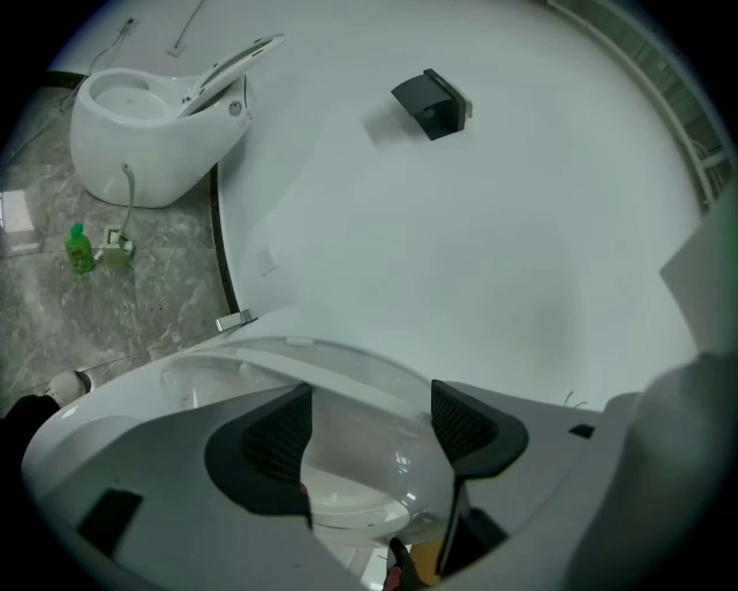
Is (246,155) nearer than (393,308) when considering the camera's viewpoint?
No

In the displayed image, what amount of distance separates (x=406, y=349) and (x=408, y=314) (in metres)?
0.10

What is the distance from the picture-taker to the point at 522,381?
35.0cm

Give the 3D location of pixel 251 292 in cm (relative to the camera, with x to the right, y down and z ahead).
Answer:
(-47.8, -1.7, 62.2)

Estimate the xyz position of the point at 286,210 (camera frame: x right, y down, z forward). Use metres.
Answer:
(-0.288, -0.296, 0.526)

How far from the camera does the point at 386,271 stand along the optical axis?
442mm

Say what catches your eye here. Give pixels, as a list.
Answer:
- curved white toilet seat (347, 387)
- bowl (347, 509)

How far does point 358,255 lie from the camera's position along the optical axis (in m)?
0.46

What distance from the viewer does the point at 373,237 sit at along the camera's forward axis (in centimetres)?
44.3

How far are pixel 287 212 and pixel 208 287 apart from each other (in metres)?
0.53

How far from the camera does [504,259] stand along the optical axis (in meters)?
0.34

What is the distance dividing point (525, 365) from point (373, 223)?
1.807ft

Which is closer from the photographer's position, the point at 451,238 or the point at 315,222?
the point at 451,238

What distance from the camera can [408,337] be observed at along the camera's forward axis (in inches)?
17.41

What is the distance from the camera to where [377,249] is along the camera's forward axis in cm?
44.3

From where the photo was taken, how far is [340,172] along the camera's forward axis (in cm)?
45.1

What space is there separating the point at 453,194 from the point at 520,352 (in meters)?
0.43
